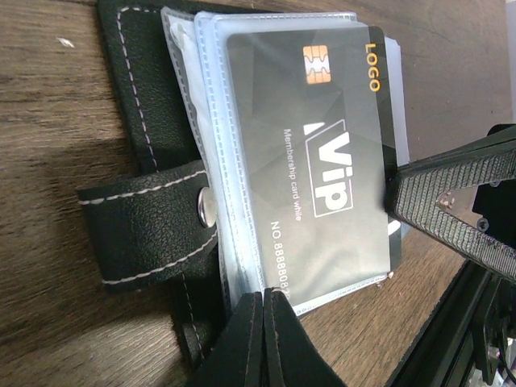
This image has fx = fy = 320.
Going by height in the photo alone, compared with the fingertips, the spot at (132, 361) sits lower.
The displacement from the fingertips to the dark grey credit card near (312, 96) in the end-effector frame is 1.5 cm to the right, 5.9 cm up and 2.7 cm forward.
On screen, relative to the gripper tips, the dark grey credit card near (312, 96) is higher.
